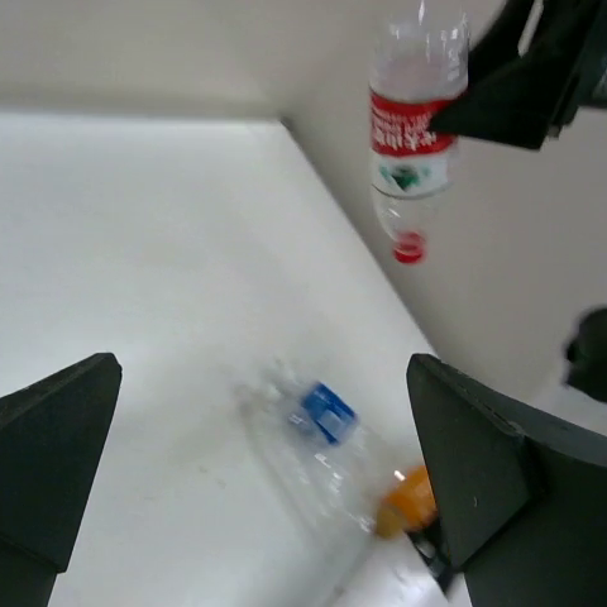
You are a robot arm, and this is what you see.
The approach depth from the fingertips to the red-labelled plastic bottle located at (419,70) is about 9.5 in.
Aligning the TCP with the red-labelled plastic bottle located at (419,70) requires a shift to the right.
